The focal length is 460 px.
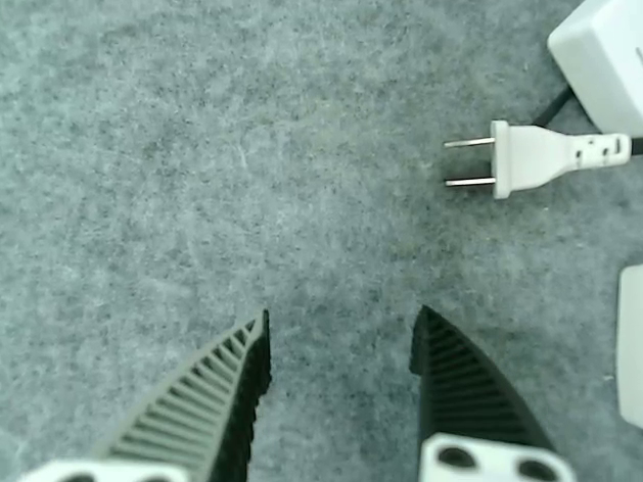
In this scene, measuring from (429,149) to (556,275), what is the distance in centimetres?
5.8

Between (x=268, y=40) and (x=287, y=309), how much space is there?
0.305 ft

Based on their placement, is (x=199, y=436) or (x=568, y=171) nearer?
(x=199, y=436)

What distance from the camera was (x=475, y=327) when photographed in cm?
14.8

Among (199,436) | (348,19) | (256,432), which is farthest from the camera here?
(348,19)

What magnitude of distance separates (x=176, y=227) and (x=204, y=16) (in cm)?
7.5

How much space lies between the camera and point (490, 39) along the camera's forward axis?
16.5 cm

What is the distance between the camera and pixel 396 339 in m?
0.146

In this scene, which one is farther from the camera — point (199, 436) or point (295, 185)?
point (295, 185)

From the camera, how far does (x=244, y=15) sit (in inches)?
6.38

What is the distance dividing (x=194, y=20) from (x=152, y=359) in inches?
4.52

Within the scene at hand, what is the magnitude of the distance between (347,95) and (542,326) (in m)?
0.100

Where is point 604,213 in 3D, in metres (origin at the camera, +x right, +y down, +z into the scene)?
(0.095, -0.009, 0.157)

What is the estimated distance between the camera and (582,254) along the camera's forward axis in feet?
0.505

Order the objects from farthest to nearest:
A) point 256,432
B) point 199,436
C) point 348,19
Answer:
point 348,19, point 256,432, point 199,436

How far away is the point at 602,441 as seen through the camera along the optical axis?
0.474 ft

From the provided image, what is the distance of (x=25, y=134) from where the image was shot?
0.151 meters

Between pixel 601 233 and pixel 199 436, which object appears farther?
pixel 601 233

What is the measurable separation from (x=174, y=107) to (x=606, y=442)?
176 millimetres

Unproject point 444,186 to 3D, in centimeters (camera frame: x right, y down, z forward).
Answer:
(4.1, -1.8, 15.5)

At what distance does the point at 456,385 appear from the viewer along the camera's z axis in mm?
92

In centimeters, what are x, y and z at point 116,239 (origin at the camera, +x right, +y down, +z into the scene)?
(-6.6, 0.0, 14.7)

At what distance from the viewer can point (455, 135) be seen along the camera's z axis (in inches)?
6.25
